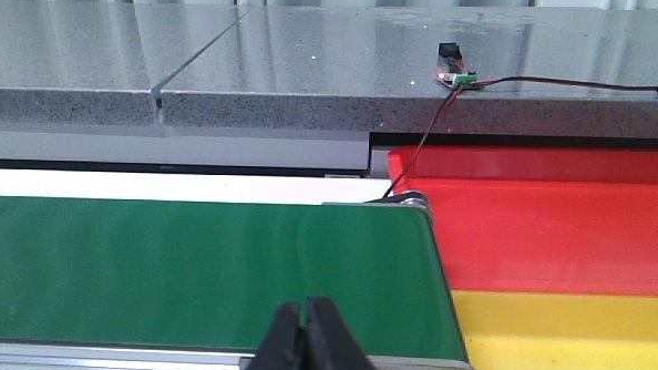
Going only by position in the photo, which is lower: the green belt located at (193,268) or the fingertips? the fingertips
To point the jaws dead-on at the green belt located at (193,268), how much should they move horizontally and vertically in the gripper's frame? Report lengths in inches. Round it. left by 3 inches, then down by 3 inches
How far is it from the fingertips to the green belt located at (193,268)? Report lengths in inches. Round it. around 9 inches
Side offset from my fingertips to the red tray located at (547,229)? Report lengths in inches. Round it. right by 9 inches
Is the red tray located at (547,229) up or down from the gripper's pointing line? down
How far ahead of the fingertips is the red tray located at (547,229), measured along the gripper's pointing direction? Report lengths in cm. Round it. around 36 centimetres
